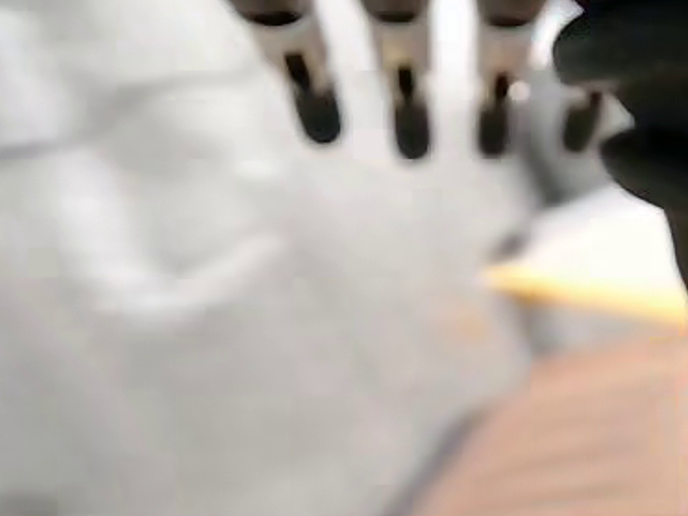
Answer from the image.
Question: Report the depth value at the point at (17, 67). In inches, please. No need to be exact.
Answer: 28 in

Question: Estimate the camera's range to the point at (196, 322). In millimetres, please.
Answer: 761 mm

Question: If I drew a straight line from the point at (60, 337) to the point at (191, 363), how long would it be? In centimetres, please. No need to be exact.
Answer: 15 cm

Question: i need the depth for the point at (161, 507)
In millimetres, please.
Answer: 639 mm

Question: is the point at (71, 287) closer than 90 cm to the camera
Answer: Yes

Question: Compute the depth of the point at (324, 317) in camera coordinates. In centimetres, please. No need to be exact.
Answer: 94 cm

